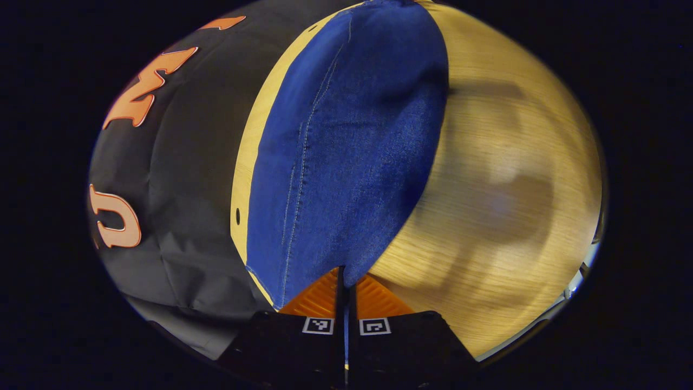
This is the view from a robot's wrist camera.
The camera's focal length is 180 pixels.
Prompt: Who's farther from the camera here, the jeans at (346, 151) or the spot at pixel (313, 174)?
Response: the spot at pixel (313, 174)

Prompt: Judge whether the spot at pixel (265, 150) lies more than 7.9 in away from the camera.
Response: yes

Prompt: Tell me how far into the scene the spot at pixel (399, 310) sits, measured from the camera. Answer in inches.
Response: 2.9 in

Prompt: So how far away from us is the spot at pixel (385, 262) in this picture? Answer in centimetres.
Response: 12.6 cm

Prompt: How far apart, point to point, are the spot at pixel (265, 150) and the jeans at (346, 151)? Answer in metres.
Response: 0.207 m

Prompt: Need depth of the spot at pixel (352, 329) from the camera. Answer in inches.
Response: 2.3 in

